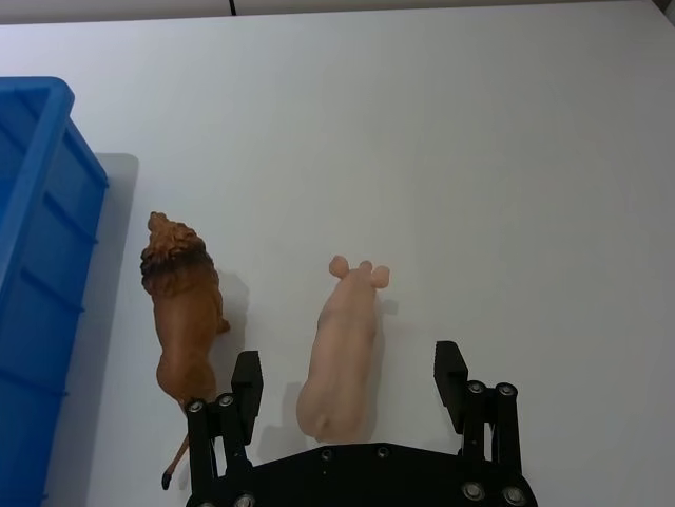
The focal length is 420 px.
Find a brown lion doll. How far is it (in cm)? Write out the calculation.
Pixel: (188, 318)
Endpoints: (154, 313), (222, 303)
Span in pixels = sqrt((222 - 154)^2 + (313 - 303)^2) = 69 px
Physical span ≈ 3.1 cm
Distance = focal length * physical span / span in pixels = 420 * 3.1 / 69 = 18.9 cm
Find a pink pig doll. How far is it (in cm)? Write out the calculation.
Pixel: (343, 359)
Endpoints: (312, 345), (373, 357)
Span in pixels = sqrt((373 - 312)^2 + (357 - 345)^2) = 62 px
Physical span ≈ 3.0 cm
Distance = focal length * physical span / span in pixels = 420 * 3.0 / 62 = 20.3 cm
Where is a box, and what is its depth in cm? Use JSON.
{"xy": [42, 265], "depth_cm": 20.6}
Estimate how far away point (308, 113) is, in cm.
32.7
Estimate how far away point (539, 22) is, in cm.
38.4
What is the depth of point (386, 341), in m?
0.23
